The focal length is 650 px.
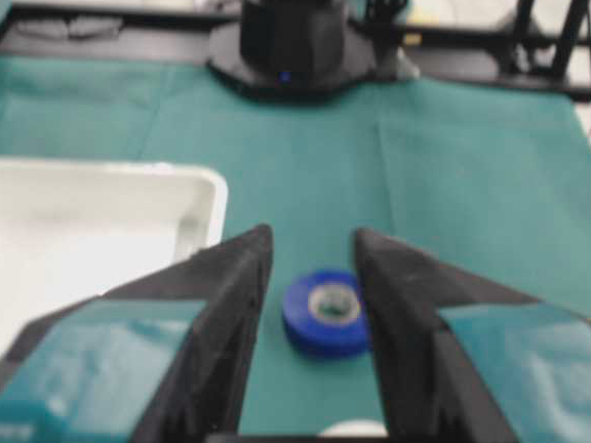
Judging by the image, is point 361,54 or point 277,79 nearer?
point 277,79

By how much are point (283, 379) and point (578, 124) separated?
52.6 centimetres

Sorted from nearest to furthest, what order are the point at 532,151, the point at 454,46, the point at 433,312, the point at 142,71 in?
the point at 433,312 → the point at 532,151 → the point at 142,71 → the point at 454,46

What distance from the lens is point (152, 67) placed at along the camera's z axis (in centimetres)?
82.7

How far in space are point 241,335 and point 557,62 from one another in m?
0.856

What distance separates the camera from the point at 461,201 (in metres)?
0.623

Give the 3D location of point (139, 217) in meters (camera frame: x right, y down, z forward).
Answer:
(-0.133, -0.003, 0.563)

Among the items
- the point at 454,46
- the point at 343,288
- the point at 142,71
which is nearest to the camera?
the point at 343,288

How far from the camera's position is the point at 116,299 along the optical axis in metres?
0.103

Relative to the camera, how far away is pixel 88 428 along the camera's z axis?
0.230 feet

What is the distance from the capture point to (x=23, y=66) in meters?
0.807

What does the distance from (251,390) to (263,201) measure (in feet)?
0.703

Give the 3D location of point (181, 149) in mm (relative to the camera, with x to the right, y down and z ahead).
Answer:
(-116, -74, 670)

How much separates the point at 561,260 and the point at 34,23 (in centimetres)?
77.0

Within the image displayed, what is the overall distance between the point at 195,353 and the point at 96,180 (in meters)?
0.479

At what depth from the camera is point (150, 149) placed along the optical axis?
0.668 m

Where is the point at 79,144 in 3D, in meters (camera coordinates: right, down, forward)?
(-0.220, -0.079, 0.670)

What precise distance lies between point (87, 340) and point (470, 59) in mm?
902

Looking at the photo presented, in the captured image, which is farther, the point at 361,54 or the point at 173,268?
the point at 361,54

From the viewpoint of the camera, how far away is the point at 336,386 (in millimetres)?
437

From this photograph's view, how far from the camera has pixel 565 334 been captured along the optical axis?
8.3 cm

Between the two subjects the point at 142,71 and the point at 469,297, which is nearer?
the point at 469,297

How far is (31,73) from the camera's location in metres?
0.795
